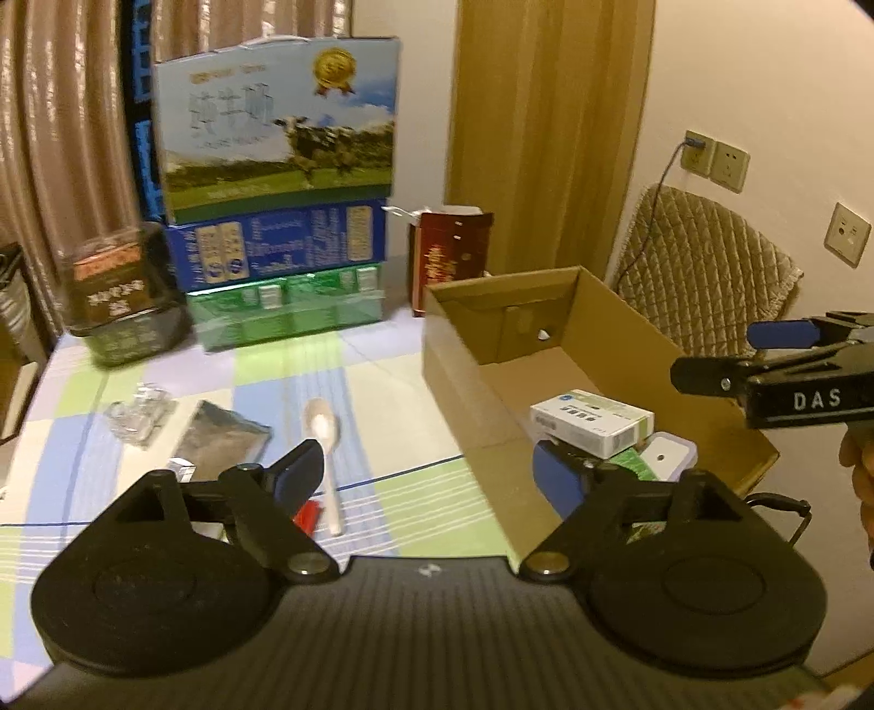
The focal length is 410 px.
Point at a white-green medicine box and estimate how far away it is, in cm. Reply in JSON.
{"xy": [593, 423], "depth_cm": 36.2}
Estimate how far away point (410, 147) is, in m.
0.814
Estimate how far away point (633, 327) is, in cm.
41.0
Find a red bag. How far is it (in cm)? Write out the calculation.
Pixel: (448, 256)
Edge pixels: (409, 261), (489, 245)
Apparent span = √((489 - 409)² + (261 - 245)²) = 82 px
Real span ≈ 10.9 cm
Depth = focal length · real span / apparent span = 410 · 10.9 / 82 = 54.5 cm
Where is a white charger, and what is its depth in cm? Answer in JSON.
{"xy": [668, 454], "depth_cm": 34.9}
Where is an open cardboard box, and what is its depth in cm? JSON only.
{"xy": [453, 349], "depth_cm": 37.3}
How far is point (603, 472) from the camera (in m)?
0.098
